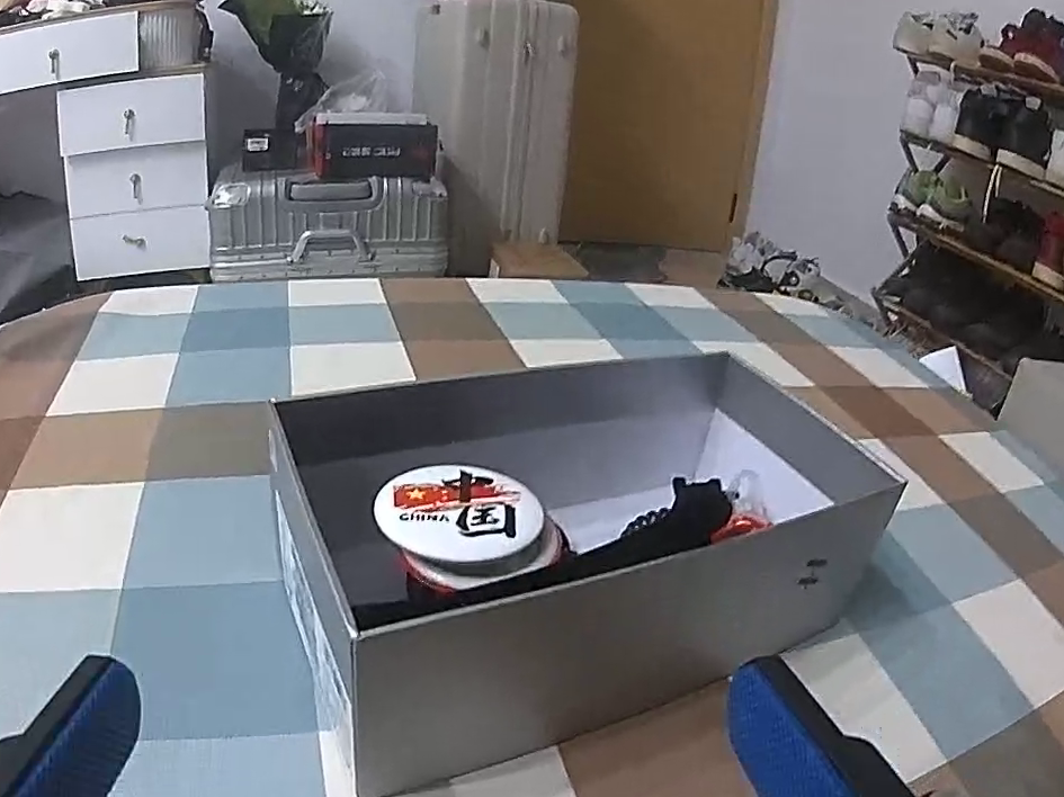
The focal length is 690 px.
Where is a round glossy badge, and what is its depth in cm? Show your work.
Location: (464, 518)
Edge pixels: (374, 516), (545, 516)
Apparent size = 545 - 374 = 171 px
Physical size ≈ 4.2 cm
Distance = focal length * physical size / apparent size = 690 * 4.2 / 171 = 16.9 cm
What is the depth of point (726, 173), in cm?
206.3
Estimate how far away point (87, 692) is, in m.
0.090
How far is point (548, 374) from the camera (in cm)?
22.8
